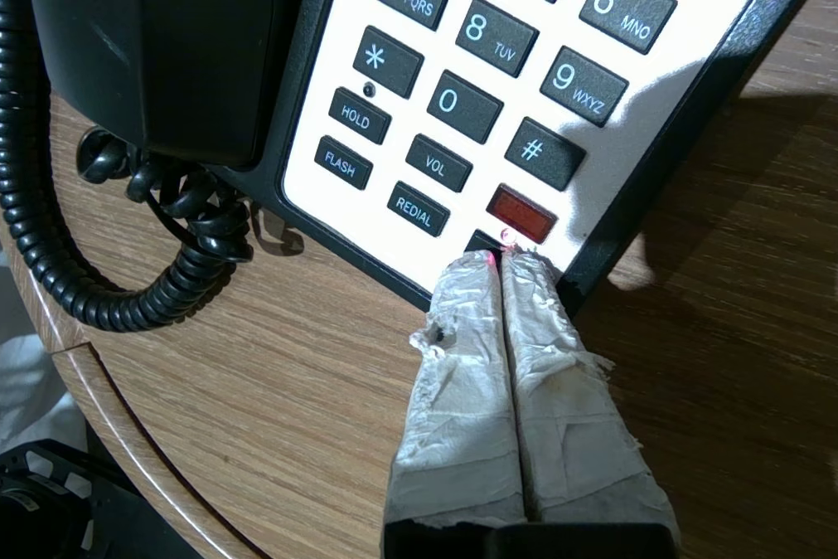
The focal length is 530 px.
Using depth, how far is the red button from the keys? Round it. 1 in
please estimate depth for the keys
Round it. 4 in
